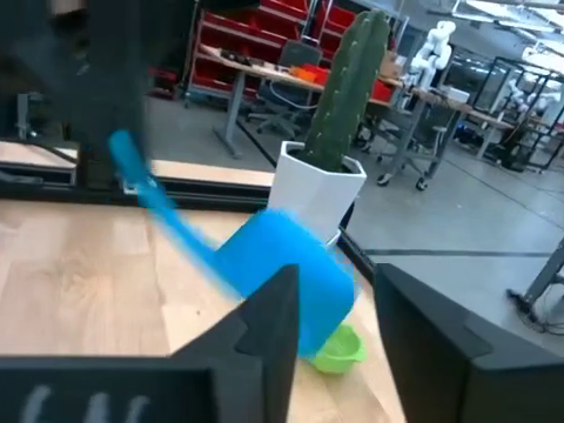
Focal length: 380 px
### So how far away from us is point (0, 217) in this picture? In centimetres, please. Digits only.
45.9

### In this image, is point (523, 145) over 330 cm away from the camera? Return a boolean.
true

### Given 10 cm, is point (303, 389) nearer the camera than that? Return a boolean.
false

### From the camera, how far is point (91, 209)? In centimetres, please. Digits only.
52.7

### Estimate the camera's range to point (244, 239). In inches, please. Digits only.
6.8

